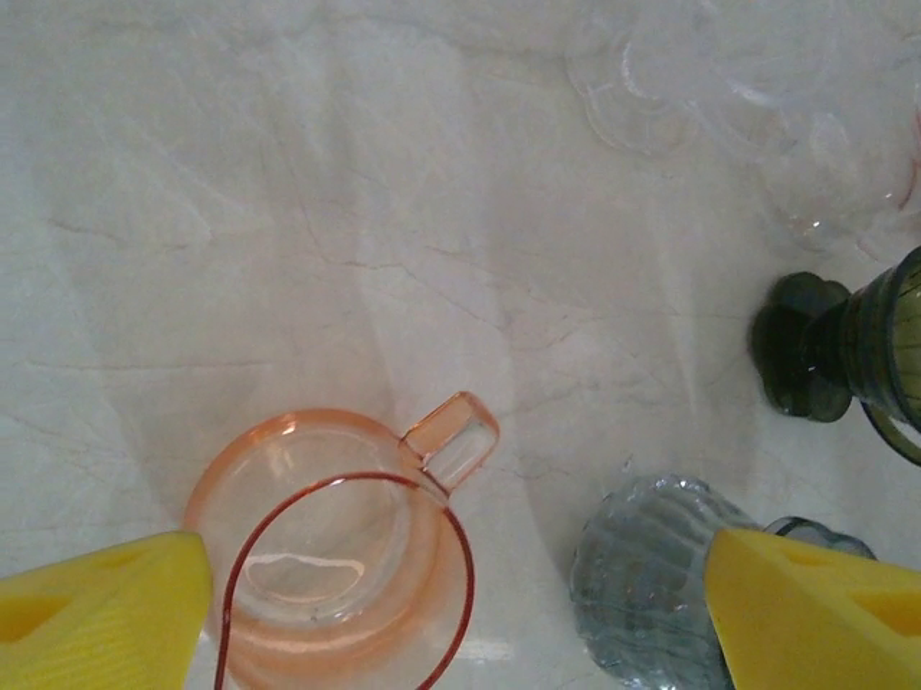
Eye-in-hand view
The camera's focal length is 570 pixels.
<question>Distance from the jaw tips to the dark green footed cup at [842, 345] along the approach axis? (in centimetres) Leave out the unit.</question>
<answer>20.6</answer>
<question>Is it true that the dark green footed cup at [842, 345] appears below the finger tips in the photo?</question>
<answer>No.</answer>
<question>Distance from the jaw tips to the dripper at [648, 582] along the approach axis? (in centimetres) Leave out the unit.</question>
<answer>10.6</answer>
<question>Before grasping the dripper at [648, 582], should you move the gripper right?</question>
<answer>Yes.</answer>
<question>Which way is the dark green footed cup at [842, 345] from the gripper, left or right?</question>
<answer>right</answer>
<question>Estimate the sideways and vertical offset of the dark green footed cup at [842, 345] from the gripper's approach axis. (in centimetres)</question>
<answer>21.3 to the right, 6.1 down</answer>
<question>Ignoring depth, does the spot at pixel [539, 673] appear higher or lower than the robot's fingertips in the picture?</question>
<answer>Lower.</answer>
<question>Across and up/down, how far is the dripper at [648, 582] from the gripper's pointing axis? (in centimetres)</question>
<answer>8.5 to the right, 12.7 down</answer>
